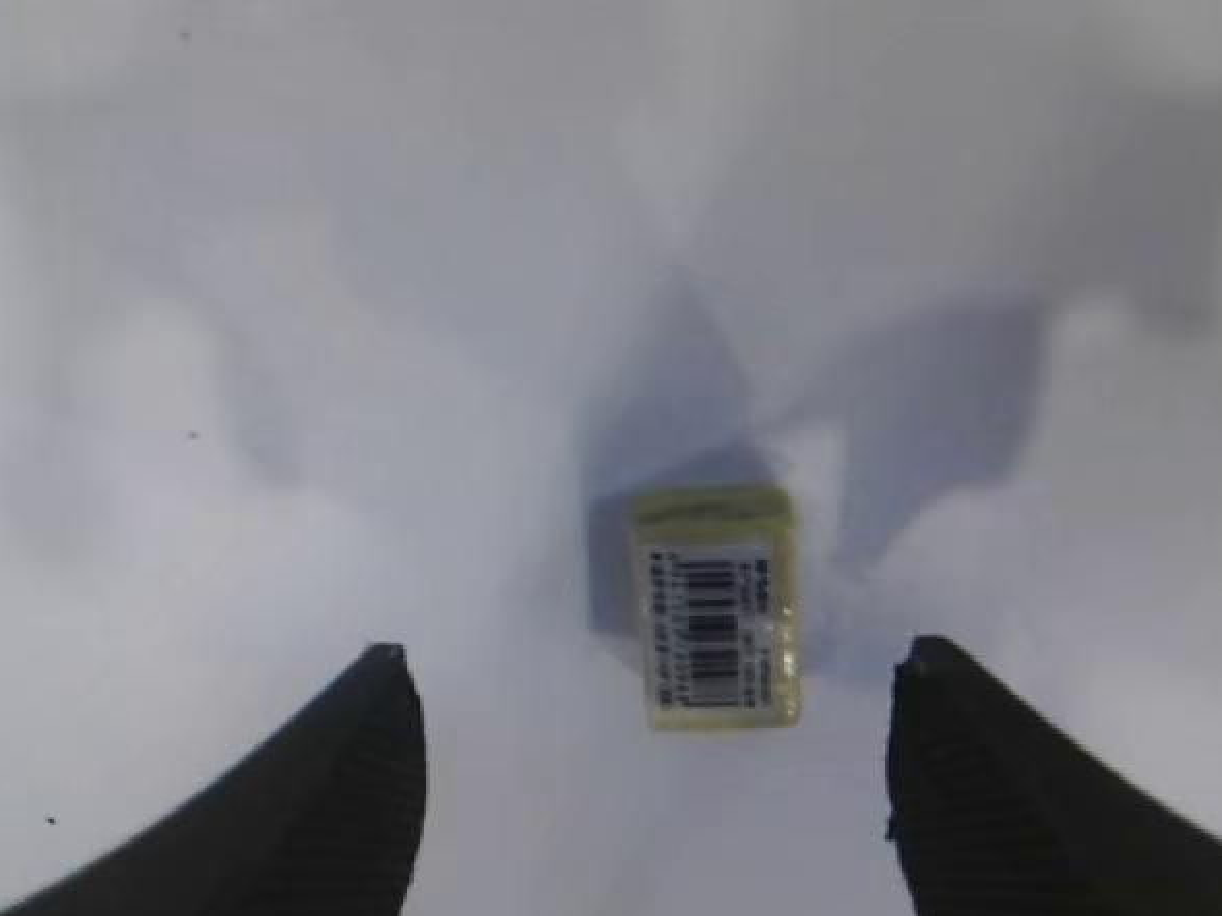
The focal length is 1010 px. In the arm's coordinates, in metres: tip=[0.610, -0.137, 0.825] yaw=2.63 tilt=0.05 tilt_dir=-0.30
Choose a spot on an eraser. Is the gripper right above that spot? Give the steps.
Eraser: pixel (714, 604)
Spot straight below the gripper: (654, 594)
Gap right in the image ≈ 0.009 m
Gap up in the image ≈ -0.001 m
Image right, in the arm's axes = (cos(yaw), sin(yaw)) = (cos(2.63), sin(2.63)) = (-0.872, 0.490)
Image up, in the arm's axes = (-sin(yaw), cos(yaw)) = (-0.490, -0.872)
Move = gap right × image right + gap up × image up = 0.009 × (-0.872, 0.490) + (-0.001) × (-0.490, -0.872) = (-0.007, 0.005) m
Target = tip + move = (0.610, -0.137) + (-0.007, 0.005) = (0.603, -0.132) m
Distance to move = √((-0.007)² + 0.005²) = 0.009 m
Lined up (within 0.02 m)? 0.009 < 0.02, so yes
